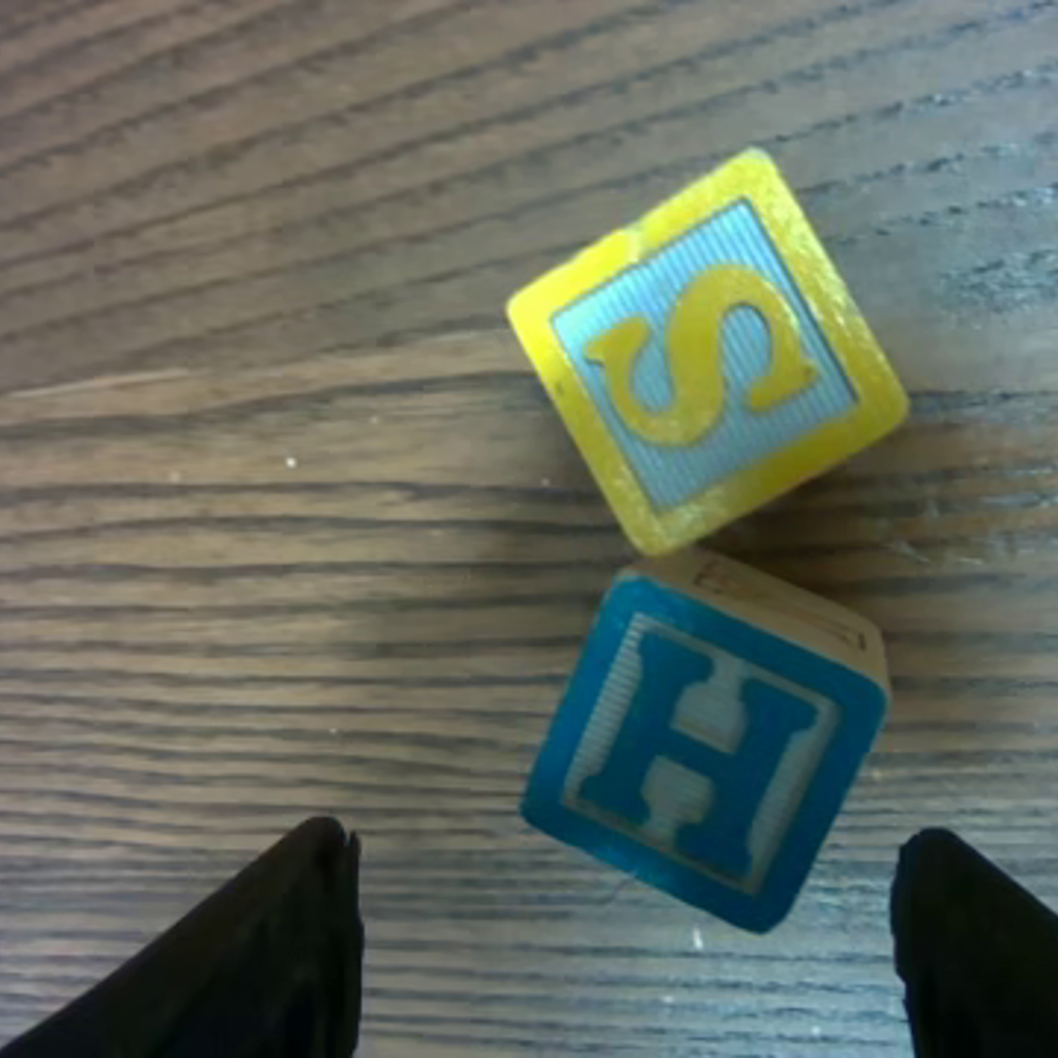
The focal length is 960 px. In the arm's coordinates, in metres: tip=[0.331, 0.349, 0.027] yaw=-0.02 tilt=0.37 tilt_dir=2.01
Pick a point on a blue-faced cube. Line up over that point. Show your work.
Blue-faced cube: at (721, 715)
Spot straight below the gripper: (655, 854)
Offset right in the picture ≈ 0.007 m
Offset up in the picture ≈ 0.015 m
Picture right, in the arm's axes = (cos(yaw), sin(yaw)) = (cos(-0.02), sin(-0.02)) = (1.000, -0.020)
Picture up, in the arm's axes = (-sin(yaw), cos(yaw)) = (0.020, 1.000)
Move = offset right · picture right + offset up · picture up = 0.007 · (1.000, -0.020) + 0.015 · (0.020, 1.000) = (0.007, 0.015) m
Goal = tip + move = (0.331, 0.349) + (0.007, 0.015) = (0.338, 0.364) m
Distance to move = √(0.007² + 0.015²) = 0.017 m
Lined up before the move (within 0.02 m)? 0.017 < 0.02, so yes
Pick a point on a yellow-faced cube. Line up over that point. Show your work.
Yellow-faced cube: at (706, 357)
Spot straight below the gripper: (655, 854)
Offset right in the picture ≈ 0.005 m
Offset up in the picture ≈ 0.051 m
Picture right, in the arm's axes = (cos(yaw), sin(yaw)) = (cos(-0.02), sin(-0.02)) = (1.000, -0.020)
Picture up, in the arm's axes = (-sin(yaw), cos(yaw)) = (0.020, 1.000)
Move = offset right · picture right + offset up · picture up = 0.005 · (1.000, -0.020) + 0.051 · (0.020, 1.000) = (0.006, 0.051) m
Goal = tip + move = (0.331, 0.349) + (0.006, 0.051) = (0.337, 0.400) m
Distance to move = √(0.006² + 0.051²) = 0.051 m
Lined up before the move (within 0.02 m)? 0.051 ≥ 0.02, so no
